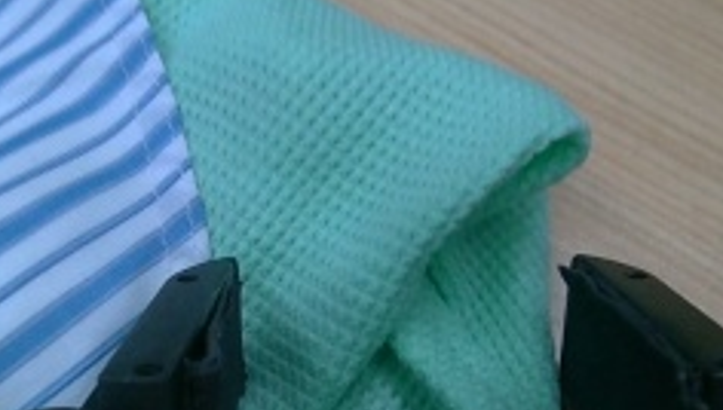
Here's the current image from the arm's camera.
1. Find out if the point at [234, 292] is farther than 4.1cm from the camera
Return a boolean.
True
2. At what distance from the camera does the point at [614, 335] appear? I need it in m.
0.078m.
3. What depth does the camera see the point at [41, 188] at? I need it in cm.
10.1cm.
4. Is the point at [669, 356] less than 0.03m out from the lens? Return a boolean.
False
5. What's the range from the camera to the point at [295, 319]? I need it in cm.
9.1cm.
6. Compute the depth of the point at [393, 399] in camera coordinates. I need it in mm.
88mm.
